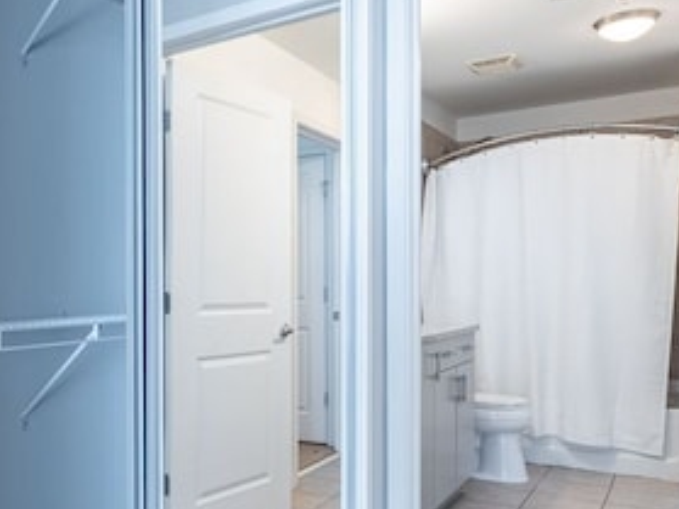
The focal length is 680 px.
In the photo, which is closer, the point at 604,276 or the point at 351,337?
the point at 351,337

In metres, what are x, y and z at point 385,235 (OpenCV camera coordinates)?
(0.12, -0.05, 2.15)

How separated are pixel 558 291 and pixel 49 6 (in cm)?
357

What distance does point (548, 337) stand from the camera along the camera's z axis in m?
4.54

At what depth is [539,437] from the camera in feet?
14.8

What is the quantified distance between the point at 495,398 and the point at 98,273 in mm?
2890

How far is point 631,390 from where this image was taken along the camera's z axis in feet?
14.3

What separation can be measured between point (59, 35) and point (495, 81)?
3.40 metres

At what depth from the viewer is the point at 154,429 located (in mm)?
1160

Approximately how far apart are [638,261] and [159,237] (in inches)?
150

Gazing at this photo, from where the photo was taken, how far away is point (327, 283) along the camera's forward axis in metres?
3.98

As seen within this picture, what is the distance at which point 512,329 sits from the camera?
183 inches

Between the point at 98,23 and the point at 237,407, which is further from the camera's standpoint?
the point at 237,407

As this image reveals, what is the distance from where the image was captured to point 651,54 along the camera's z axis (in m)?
4.40

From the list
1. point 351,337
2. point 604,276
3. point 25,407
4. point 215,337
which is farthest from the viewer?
point 604,276

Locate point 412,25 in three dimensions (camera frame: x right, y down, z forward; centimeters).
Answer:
(19, -67, 220)

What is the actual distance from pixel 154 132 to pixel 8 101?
28.7 inches

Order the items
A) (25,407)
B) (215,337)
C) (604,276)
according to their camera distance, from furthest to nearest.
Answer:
(604,276) → (215,337) → (25,407)

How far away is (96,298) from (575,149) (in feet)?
11.6

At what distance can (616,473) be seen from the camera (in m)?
4.36

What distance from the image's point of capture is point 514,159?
4758 millimetres

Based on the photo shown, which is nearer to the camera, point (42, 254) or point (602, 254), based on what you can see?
point (42, 254)

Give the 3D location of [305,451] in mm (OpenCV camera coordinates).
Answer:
(-184, 986, 3399)
